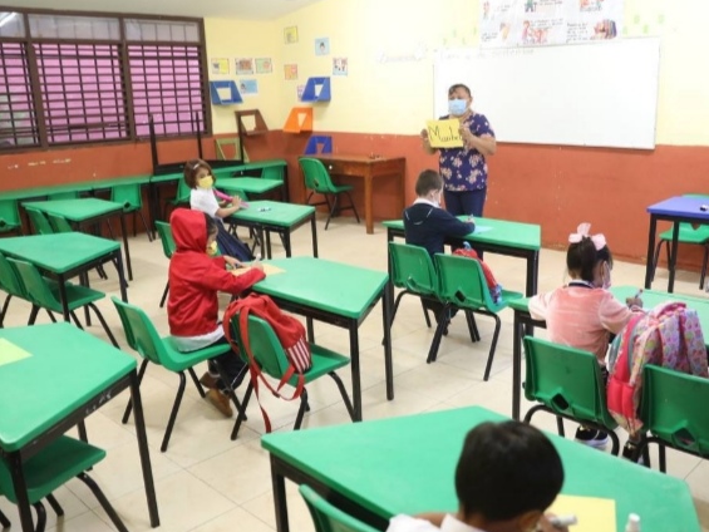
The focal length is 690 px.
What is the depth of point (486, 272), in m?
3.926
